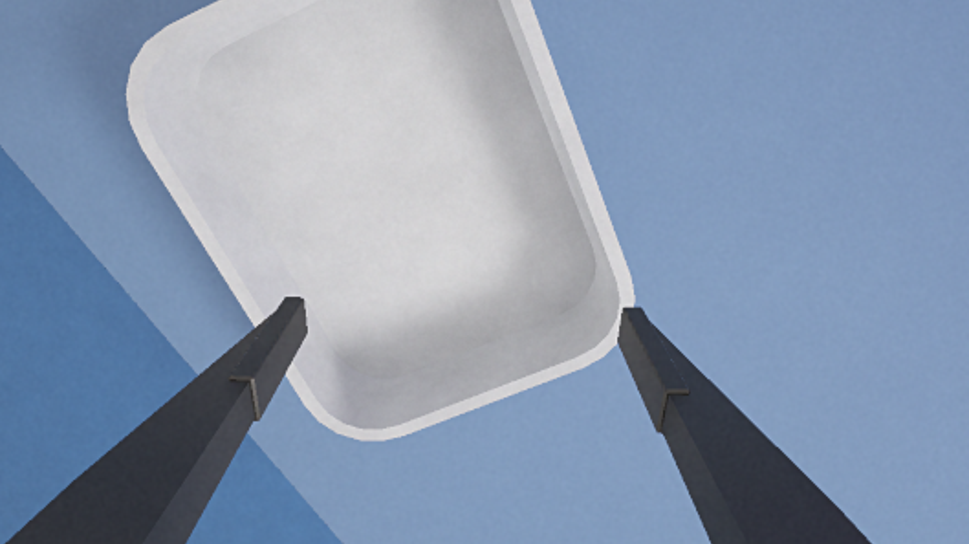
> Is the tray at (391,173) leftward or rightward of the gripper?
Left.
> What's the depth to the tray?
27.4 centimeters.
> left or right of the jaws: the point at (794,112)
Right.
> How big is the gap between the gripper tips and the point at (413,288)?
16.0 centimeters.
> Looking at this wrist-camera photo, should the end effector go up or down to be pointed right at the point at (794,112)?
Up.
> how far do the fingers have to go forward to get to the point at (794,112)
15.8 centimeters.
